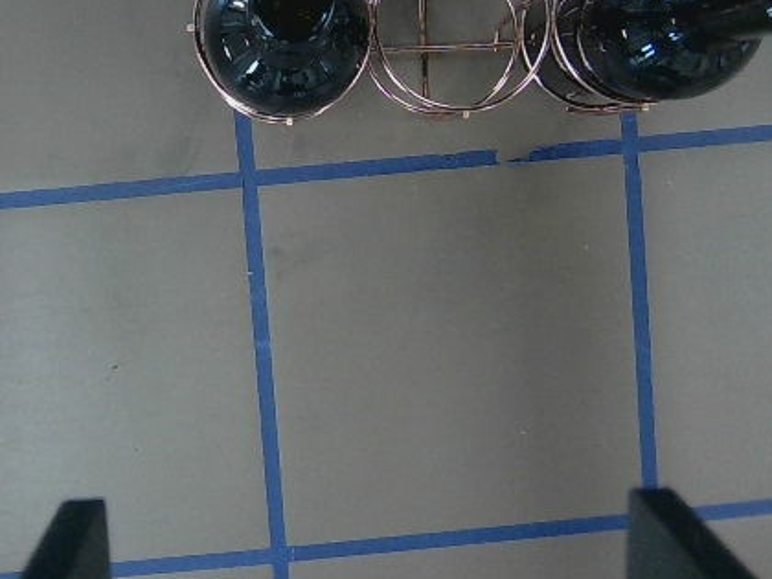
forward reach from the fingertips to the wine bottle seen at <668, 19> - 20cm
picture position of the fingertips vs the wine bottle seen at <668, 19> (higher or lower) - lower
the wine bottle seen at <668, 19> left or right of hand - right
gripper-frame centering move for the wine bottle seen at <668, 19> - right 14cm, up 11cm
